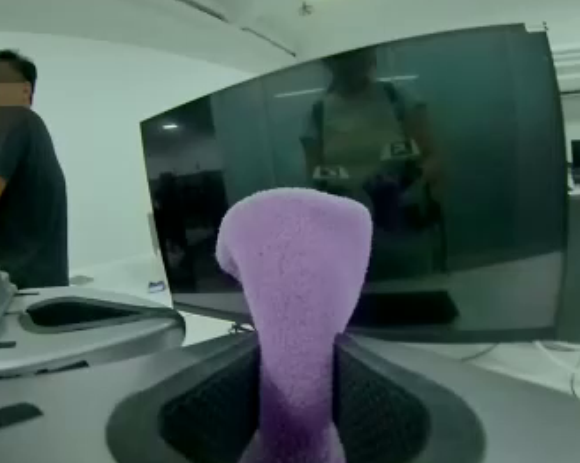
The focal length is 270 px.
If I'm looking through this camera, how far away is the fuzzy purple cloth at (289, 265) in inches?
4.1

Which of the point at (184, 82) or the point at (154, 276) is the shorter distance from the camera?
point at (154, 276)

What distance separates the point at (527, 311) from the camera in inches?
9.9

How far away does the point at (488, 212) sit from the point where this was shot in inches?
9.8

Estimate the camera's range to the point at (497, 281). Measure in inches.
10.3

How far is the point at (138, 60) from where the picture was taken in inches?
77.9

